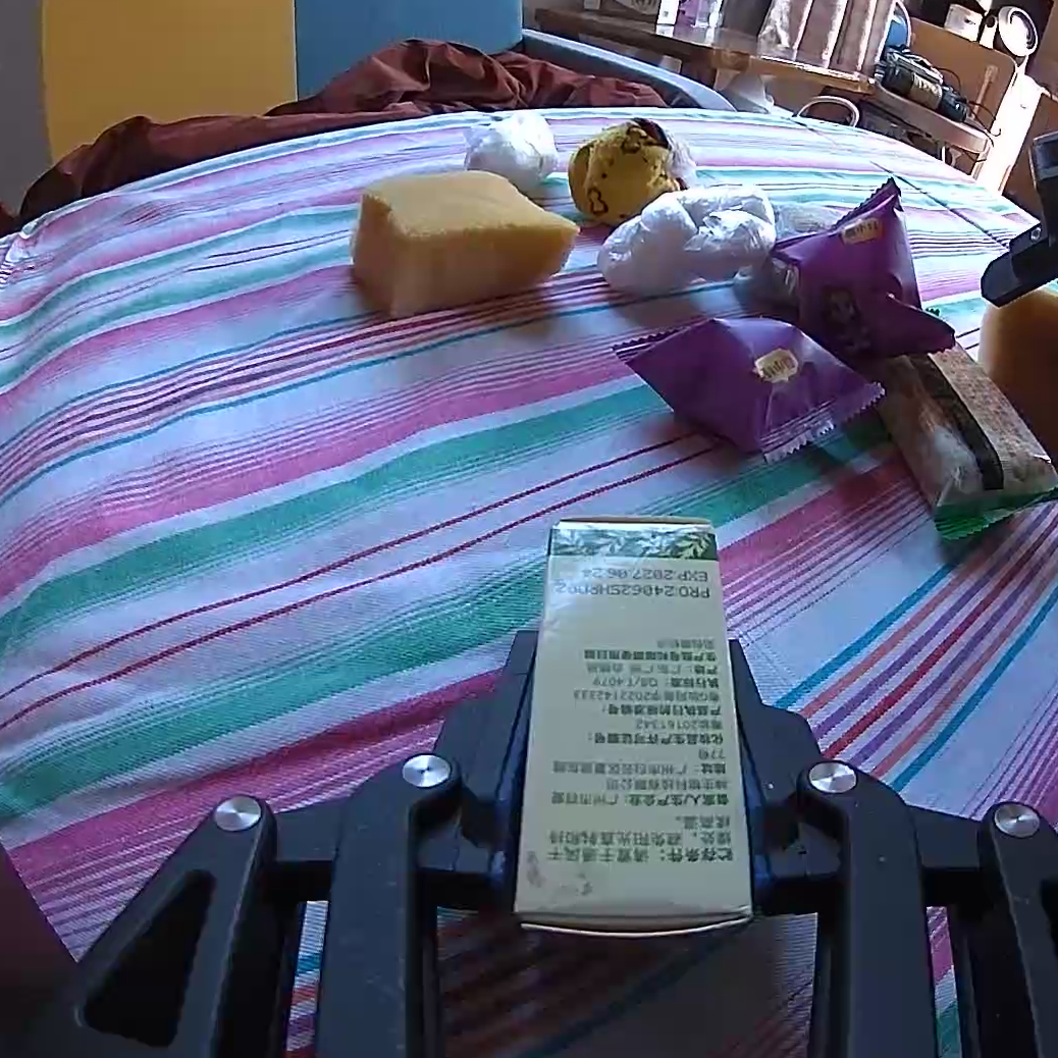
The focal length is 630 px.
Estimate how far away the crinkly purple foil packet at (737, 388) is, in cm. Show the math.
Real span ≈ 3.7 cm
Opposite edges: (709, 430), (784, 322)
Span in pixels = √((784 − 709)² + (430 − 322)²) = 131 px
Distance = focal length × real span ÷ span in pixels = 630 × 3.7 ÷ 131 = 17.8 cm
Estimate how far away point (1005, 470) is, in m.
0.167
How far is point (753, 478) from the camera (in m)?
0.173
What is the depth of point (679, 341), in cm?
17.2
